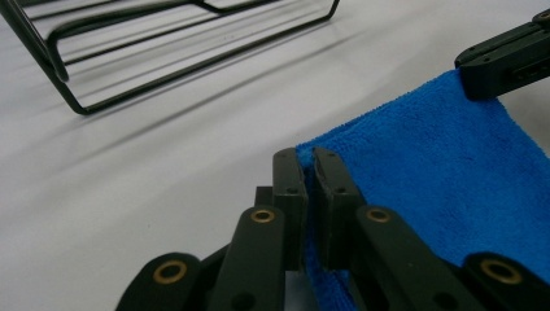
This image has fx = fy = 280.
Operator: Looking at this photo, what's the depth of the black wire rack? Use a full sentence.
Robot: The distance from the camera to the black wire rack is 16.9 cm.
